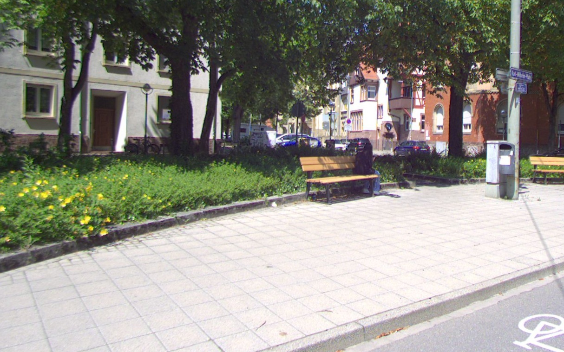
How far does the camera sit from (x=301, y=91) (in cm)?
5077

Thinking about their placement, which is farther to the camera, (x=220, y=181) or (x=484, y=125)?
(x=484, y=125)

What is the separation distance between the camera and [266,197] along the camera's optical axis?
27.0 ft

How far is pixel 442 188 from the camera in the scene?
38.1 ft

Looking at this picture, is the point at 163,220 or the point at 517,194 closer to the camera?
the point at 163,220

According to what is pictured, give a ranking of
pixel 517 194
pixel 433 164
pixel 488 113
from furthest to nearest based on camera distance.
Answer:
1. pixel 488 113
2. pixel 433 164
3. pixel 517 194

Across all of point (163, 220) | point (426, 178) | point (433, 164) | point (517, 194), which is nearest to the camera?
point (163, 220)

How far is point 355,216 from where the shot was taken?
7.48m

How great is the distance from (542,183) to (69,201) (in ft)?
42.6

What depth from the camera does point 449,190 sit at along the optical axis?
11.2 m

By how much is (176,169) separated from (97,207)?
320 centimetres

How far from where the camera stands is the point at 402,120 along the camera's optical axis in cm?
5633

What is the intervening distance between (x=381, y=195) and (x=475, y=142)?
28.5 m

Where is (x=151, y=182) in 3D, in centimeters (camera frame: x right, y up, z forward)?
(-193, -8, 719)

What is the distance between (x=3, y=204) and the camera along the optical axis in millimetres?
5087

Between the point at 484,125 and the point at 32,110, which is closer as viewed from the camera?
the point at 32,110

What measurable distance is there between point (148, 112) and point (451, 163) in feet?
63.1

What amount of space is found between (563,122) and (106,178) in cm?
3055

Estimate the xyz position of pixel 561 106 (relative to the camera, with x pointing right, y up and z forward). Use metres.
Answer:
(21.62, 5.12, 33.25)

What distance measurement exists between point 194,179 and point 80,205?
2.55m

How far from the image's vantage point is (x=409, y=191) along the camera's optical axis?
1060 cm

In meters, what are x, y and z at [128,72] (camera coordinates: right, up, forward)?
(-8.64, 5.71, 27.17)

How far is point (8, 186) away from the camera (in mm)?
6228
